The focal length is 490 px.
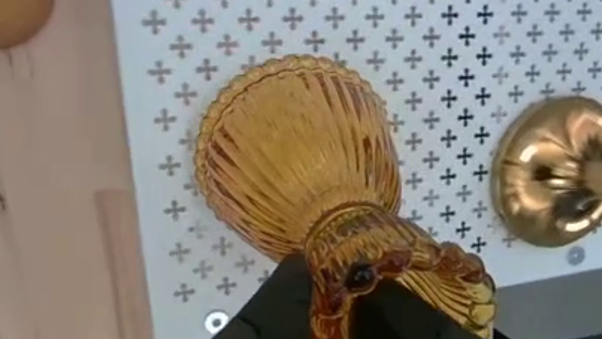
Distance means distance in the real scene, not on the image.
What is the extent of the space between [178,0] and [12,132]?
0.168 metres

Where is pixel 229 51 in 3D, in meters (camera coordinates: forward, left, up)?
(0.166, 0.024, 0.040)

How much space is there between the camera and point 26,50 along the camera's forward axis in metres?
0.266

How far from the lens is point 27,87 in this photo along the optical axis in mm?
269

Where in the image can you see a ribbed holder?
(298, 163)

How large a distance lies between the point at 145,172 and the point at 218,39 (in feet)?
0.167

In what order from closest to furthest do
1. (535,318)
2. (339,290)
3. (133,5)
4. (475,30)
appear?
(339,290)
(133,5)
(475,30)
(535,318)

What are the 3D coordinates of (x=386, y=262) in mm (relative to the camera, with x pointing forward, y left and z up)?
(93, -16, -18)

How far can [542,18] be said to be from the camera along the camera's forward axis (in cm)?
18.7

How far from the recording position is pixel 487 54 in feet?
0.599

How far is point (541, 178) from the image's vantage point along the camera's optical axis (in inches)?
7.38

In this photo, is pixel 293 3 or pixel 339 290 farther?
pixel 293 3

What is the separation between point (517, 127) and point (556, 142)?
0.016 m

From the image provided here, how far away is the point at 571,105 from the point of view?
19.1 centimetres

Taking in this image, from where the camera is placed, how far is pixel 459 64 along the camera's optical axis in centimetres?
18.0

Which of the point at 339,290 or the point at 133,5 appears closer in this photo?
the point at 339,290

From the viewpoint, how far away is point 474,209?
0.190 meters
